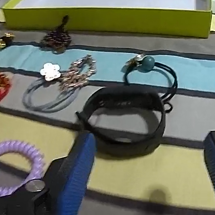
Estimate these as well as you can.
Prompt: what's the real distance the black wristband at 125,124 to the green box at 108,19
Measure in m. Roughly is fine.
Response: I'd say 0.14 m.

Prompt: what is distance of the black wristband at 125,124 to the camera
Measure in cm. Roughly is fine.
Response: 19 cm or so.

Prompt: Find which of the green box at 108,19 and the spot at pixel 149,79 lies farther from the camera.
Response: Probably the green box at 108,19.

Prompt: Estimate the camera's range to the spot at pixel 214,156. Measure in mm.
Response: 102 mm from the camera.

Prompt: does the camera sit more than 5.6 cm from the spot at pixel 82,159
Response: yes

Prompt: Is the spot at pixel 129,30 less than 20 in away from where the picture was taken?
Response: yes

